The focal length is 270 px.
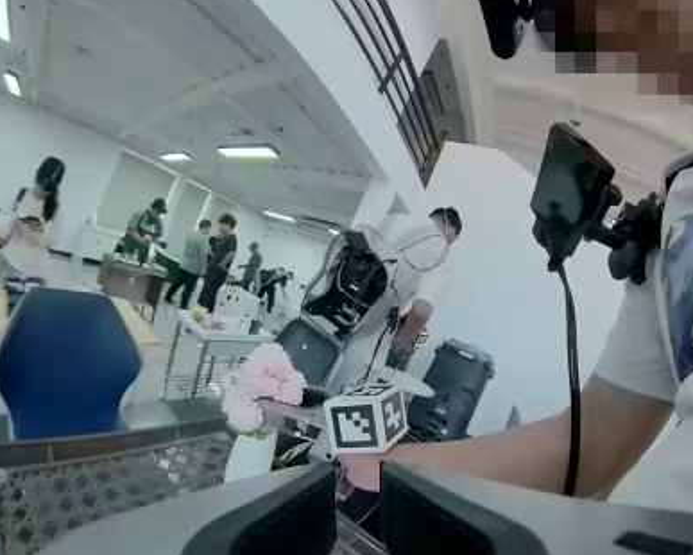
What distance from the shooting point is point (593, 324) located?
2.45 m

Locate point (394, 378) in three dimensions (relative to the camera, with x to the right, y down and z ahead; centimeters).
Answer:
(36.0, 74.6, 188.7)

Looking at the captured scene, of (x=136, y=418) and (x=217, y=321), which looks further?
(x=217, y=321)

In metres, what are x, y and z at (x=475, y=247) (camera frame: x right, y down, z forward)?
(1.620, -0.414, 3.265)

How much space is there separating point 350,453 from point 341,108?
90.39 inches

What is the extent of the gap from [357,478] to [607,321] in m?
3.71

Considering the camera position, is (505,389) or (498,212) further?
(498,212)

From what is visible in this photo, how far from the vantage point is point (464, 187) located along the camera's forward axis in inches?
139.14

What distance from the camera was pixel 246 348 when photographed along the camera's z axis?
2046mm

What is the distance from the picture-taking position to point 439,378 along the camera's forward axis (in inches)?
94.19

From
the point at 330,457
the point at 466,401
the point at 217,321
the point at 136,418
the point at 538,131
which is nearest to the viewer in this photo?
the point at 330,457

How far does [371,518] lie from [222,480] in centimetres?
51.4

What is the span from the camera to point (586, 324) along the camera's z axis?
2487mm

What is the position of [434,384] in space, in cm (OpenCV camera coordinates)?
(85.8, 101.9, 240.3)

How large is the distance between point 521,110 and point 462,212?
3.83 metres

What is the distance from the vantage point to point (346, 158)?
3465mm

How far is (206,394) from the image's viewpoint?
6.183ft

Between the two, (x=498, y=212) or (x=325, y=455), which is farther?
(x=498, y=212)

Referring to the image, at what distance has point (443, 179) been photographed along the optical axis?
12.130 feet

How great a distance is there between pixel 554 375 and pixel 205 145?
637.7 cm

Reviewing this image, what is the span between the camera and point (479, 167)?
353.1cm

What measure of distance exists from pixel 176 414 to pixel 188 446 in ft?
4.38

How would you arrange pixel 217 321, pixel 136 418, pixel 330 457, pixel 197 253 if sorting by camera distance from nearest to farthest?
1. pixel 330 457
2. pixel 136 418
3. pixel 217 321
4. pixel 197 253
